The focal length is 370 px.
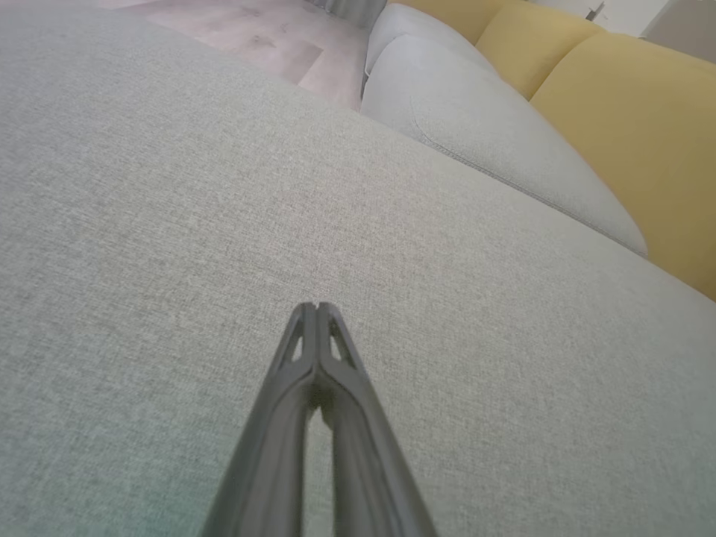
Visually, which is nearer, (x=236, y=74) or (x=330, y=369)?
(x=330, y=369)

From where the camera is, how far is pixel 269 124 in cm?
27.5

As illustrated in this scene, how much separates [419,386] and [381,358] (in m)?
0.022

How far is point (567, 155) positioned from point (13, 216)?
97.3cm

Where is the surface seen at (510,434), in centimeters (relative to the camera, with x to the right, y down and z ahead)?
(7.3, 8.0, 18.0)

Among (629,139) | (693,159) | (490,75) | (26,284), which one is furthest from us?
(490,75)

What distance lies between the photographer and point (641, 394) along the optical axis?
248mm

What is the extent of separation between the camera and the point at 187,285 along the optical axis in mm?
151

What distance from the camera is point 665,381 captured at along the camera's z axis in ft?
0.895

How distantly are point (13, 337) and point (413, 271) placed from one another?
0.192m

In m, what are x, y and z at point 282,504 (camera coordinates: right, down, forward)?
(-0.012, 0.037, 0.053)

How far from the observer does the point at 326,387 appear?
0.239 feet

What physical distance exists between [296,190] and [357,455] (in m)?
0.189

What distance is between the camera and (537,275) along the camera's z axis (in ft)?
0.946

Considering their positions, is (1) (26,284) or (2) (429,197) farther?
(2) (429,197)

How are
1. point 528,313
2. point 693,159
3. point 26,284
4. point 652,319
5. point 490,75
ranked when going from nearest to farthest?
1. point 26,284
2. point 528,313
3. point 652,319
4. point 693,159
5. point 490,75

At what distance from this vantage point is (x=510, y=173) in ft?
2.112

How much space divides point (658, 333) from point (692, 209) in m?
0.611

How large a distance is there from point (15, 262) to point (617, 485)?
29.7cm

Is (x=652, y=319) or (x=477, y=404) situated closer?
(x=477, y=404)

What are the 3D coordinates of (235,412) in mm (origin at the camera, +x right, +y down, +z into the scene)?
(-45, 54, 128)

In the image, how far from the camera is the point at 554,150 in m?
0.814

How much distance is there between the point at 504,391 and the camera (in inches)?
7.70
